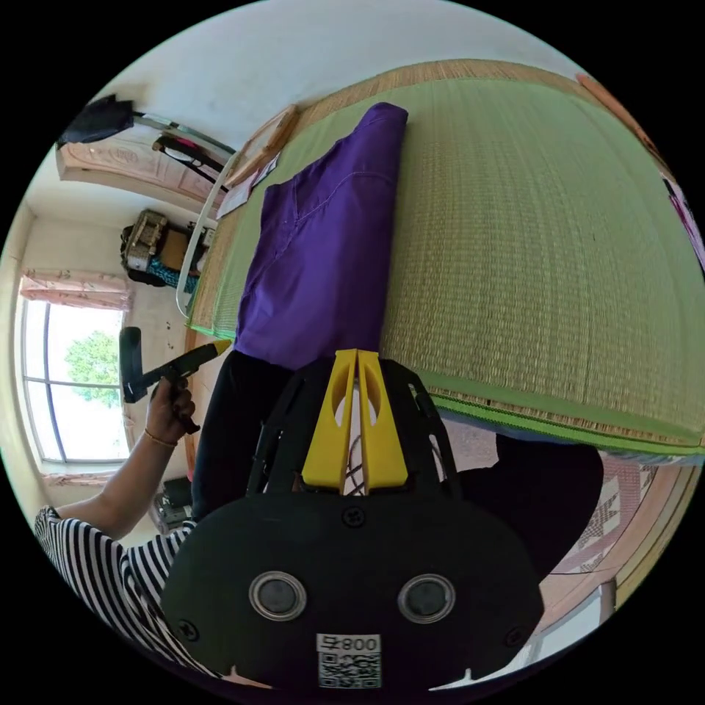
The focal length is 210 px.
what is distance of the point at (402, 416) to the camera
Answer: In this image, the depth of the point at (402, 416) is roughly 8 centimetres.
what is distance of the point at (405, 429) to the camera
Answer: In this image, the depth of the point at (405, 429) is roughly 8 centimetres.
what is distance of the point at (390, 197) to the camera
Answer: In this image, the depth of the point at (390, 197) is roughly 28 centimetres.
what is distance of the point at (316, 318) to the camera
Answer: In this image, the depth of the point at (316, 318) is roughly 28 centimetres.
